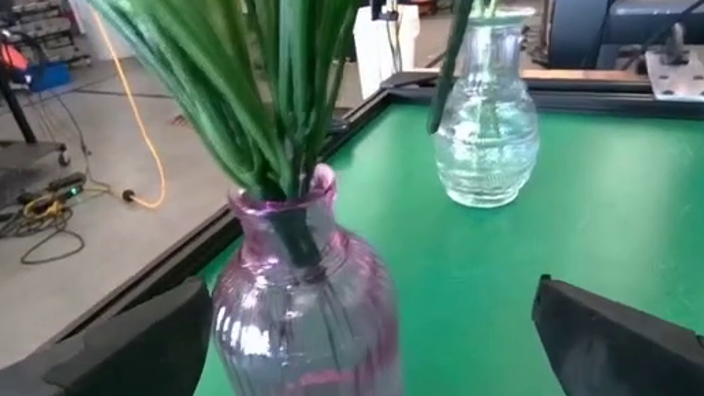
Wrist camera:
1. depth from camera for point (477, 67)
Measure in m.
0.303
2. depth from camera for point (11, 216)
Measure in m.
2.242
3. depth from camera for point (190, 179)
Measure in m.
2.448
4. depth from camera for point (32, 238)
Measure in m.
2.047
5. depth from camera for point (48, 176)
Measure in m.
2.665
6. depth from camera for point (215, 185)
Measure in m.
2.349
